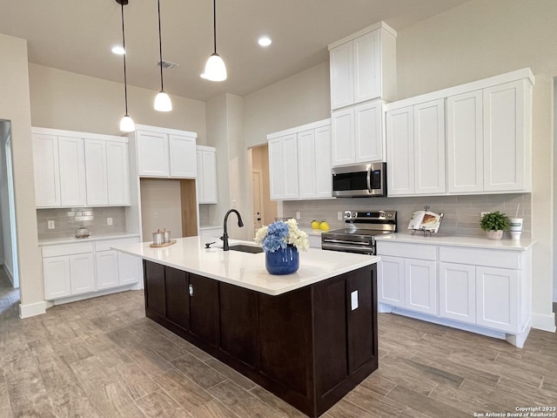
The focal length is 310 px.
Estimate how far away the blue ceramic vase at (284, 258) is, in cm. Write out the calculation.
Opposite edges: (265, 260), (299, 260)
Real span ≈ 21.2 cm
Apparent span = 299 - 265 = 34 px
Depth = focal length * real span / apparent span = 310 * 21.2 / 34 = 193.3 cm
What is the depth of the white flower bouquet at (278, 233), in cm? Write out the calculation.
Opposite edges: (254, 238), (308, 238)
Real span ≈ 33.0 cm
Apparent span = 308 - 254 = 54 px
Depth = focal length * real span / apparent span = 310 * 33.0 / 54 = 189.4 cm
